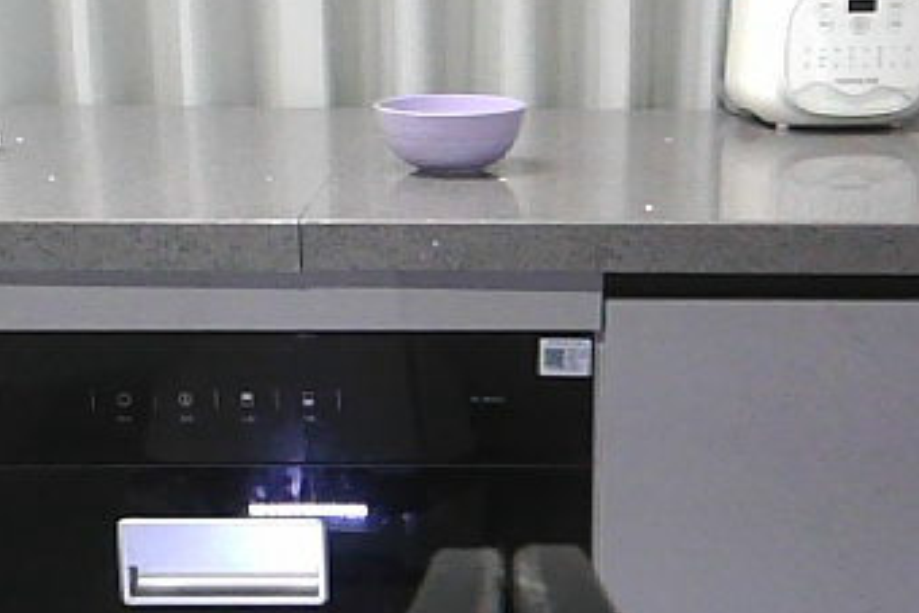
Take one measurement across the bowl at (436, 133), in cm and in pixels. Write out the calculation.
Physical size ≈ 11.2 cm
Edges: (385, 133), (517, 133)
Size in pixels = 517 − 385 = 132 px
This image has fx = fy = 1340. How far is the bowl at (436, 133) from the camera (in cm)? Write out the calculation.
Depth = focal length × physical size ÷ size in pixels = 1340 × 11.2 ÷ 132 = 113.7 cm
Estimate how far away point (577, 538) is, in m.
1.063
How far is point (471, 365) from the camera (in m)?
1.023
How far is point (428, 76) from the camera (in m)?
1.583
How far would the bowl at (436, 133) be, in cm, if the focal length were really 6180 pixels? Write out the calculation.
Depth = focal length × physical size ÷ size in pixels = 6180 × 11.2 ÷ 132 = 524.4 cm
